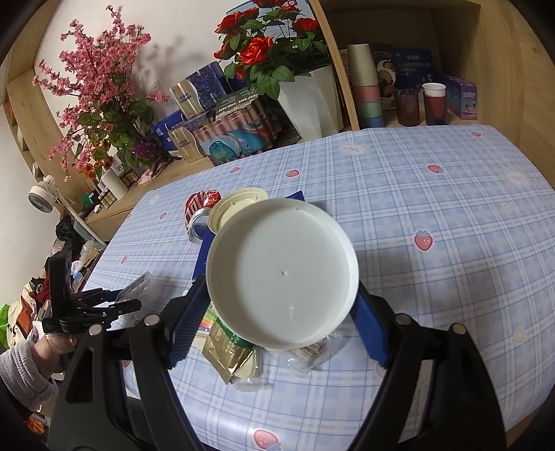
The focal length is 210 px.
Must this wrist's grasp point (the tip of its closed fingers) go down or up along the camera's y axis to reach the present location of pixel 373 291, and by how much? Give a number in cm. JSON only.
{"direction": "down", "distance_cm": 3.5}

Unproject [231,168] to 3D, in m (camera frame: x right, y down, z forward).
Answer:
(-0.122, -0.144, 0.542)

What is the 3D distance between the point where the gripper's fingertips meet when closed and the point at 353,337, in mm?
112

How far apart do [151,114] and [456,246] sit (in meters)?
1.281

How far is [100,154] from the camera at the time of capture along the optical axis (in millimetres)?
795

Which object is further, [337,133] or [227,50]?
[337,133]

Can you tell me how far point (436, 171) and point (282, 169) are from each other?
0.990ft

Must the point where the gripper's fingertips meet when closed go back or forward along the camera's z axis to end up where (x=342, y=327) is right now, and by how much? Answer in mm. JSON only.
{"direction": "forward", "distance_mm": 57}

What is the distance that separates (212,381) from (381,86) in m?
0.776

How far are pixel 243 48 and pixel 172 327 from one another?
1.595 ft

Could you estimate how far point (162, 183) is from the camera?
32.28 inches

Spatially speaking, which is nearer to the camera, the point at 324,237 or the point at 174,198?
the point at 324,237

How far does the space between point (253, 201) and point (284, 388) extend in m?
0.251

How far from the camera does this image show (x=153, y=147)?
2.991 ft

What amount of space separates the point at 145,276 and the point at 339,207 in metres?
0.322

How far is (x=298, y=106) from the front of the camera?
457mm

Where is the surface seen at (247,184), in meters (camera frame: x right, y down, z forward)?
(-0.064, -0.080, 0.445)

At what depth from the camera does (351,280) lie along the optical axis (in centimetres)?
9.9

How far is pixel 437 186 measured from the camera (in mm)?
256

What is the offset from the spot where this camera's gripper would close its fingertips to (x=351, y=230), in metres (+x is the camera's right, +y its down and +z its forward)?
(0.095, -0.026, 0.137)

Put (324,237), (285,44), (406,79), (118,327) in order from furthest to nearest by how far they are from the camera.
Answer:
1. (406,79)
2. (285,44)
3. (118,327)
4. (324,237)

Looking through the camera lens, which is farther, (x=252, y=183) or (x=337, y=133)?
(x=337, y=133)

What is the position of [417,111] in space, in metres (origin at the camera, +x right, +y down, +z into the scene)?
(0.363, -0.288, 0.412)

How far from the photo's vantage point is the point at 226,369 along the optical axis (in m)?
0.180

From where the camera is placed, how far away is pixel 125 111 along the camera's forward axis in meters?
0.751

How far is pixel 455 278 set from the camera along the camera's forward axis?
0.163 meters

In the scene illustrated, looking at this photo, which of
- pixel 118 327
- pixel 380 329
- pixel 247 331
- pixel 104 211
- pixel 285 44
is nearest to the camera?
pixel 380 329
